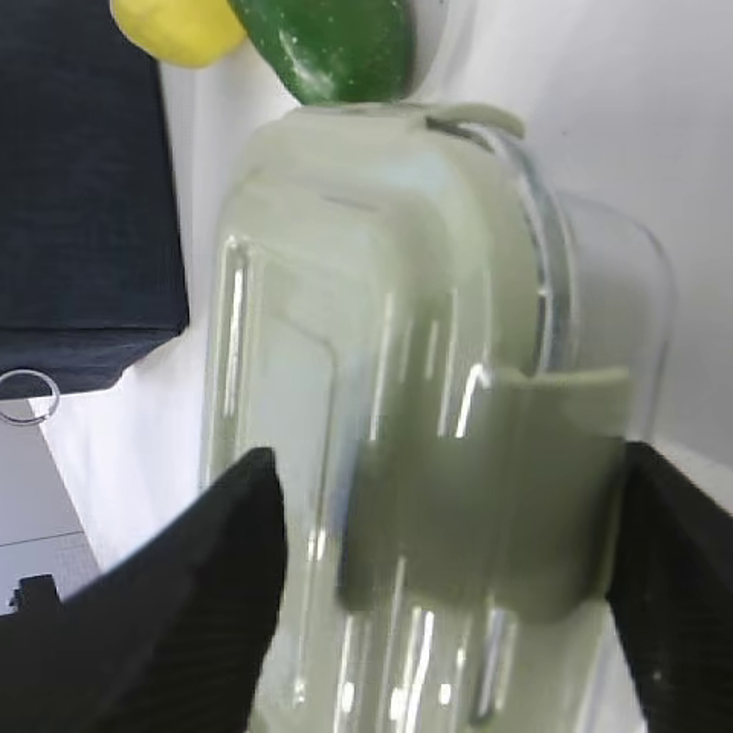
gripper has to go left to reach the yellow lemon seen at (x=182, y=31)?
Yes.

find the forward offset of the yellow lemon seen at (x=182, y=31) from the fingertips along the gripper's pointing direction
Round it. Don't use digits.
Twenty centimetres.

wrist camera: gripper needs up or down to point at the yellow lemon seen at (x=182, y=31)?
Up.

